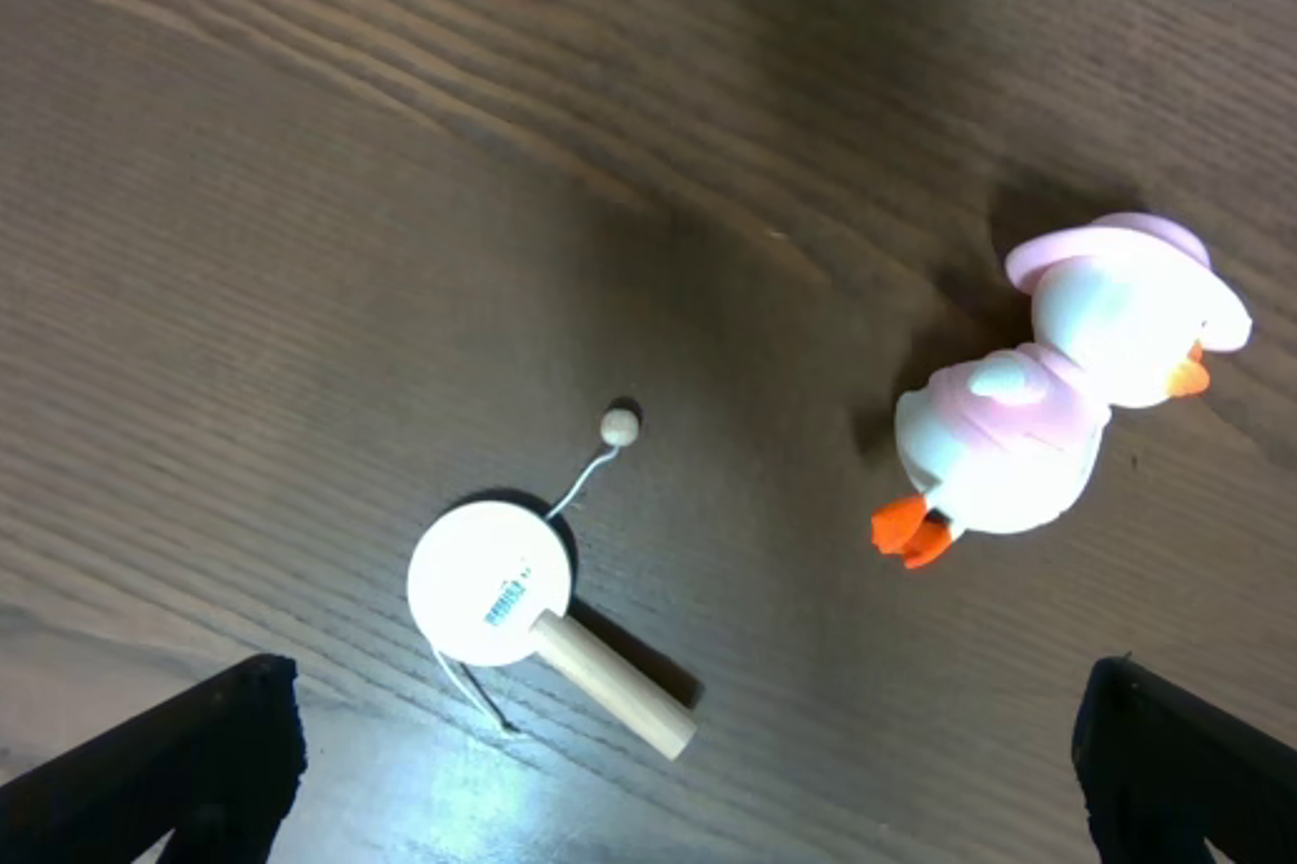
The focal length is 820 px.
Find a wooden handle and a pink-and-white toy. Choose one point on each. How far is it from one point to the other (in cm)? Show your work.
Wooden handle: pixel (579, 654), depth ≈ 24.8 cm
Pink-and-white toy: pixel (1135, 309), depth ≈ 22.1 cm
Gap in the image plane ≈ 18.6 cm
Depth gap = 24.8 − 22.1 = 2.7 cm
Distance = √(gap in the image plane² + depth gap²) = √(18.6² + 2.7²) = 18.8 cm
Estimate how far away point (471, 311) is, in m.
0.263
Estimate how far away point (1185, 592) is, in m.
0.274
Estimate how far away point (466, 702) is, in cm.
25.8
